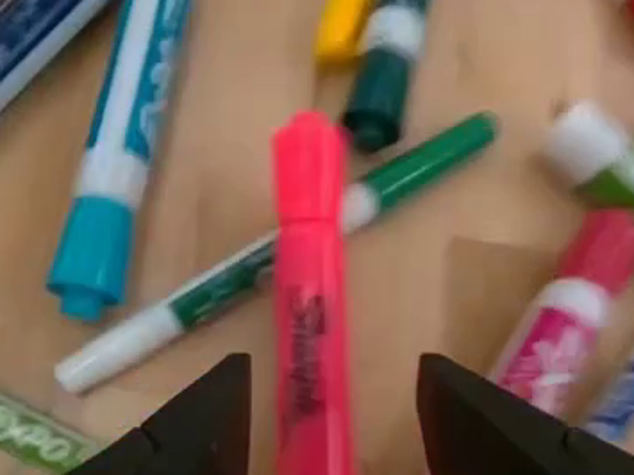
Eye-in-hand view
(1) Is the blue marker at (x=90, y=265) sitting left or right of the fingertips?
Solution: left
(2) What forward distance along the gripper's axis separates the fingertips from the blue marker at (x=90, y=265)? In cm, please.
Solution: 3.1 centimeters
